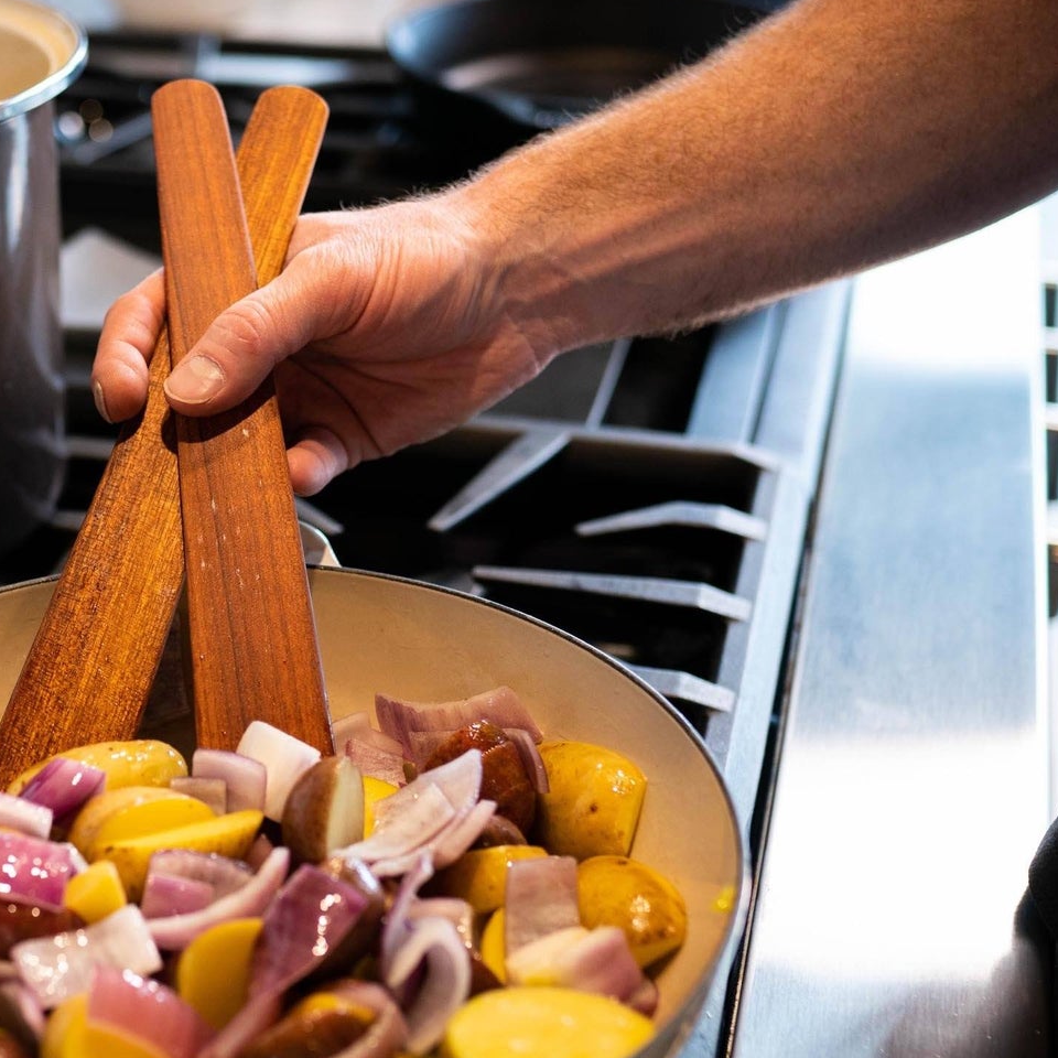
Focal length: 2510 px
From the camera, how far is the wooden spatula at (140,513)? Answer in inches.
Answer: 34.3 in.
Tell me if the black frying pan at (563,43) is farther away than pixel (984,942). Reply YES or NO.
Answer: YES.
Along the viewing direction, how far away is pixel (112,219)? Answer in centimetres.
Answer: 140.0 cm.
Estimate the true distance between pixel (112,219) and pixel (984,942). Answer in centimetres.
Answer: 73.2 cm.
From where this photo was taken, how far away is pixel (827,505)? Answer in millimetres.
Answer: 1091 mm.
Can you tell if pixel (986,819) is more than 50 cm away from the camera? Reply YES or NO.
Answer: YES.
